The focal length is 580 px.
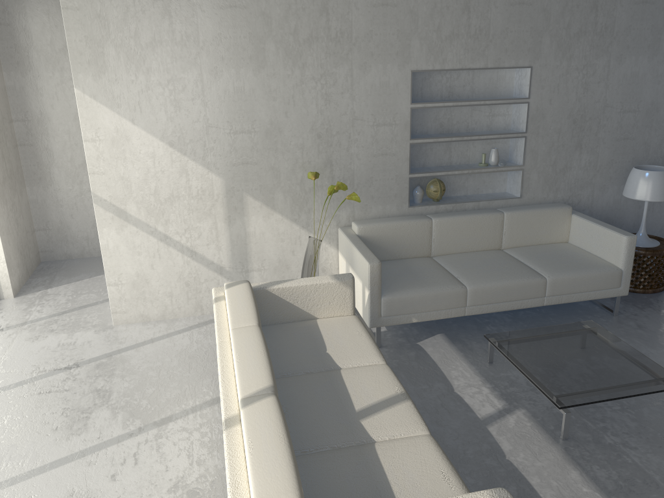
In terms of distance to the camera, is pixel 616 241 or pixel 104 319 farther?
pixel 104 319

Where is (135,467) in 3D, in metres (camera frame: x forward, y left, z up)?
(2.68, 0.91, -1.02)

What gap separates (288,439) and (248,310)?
998 millimetres

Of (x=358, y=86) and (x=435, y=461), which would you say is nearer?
(x=435, y=461)

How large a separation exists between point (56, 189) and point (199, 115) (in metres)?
2.25

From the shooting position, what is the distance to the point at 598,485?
249cm

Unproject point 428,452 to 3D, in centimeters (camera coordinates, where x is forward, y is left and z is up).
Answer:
(215, -36, -76)

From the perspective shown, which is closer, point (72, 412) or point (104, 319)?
point (72, 412)

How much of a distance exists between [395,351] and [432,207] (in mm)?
1260

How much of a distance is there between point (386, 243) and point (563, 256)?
1270 millimetres

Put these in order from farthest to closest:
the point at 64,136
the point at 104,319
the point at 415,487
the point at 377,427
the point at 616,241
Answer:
the point at 64,136 > the point at 104,319 > the point at 616,241 > the point at 377,427 > the point at 415,487

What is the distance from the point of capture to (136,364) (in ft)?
11.7

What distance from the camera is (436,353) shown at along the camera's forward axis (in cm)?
361

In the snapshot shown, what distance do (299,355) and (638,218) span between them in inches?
136

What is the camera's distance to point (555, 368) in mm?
3047

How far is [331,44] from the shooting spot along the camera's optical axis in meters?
3.83

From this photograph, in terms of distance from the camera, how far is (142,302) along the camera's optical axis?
13.4ft

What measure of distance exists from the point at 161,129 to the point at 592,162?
329cm

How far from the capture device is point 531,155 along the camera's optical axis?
4.42 meters

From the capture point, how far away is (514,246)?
4.37 metres

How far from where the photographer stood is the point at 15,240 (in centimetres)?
480

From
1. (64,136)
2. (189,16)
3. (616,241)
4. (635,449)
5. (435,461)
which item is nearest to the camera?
(435,461)

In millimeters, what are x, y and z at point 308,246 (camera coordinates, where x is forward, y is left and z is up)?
(3772, 151, 19)
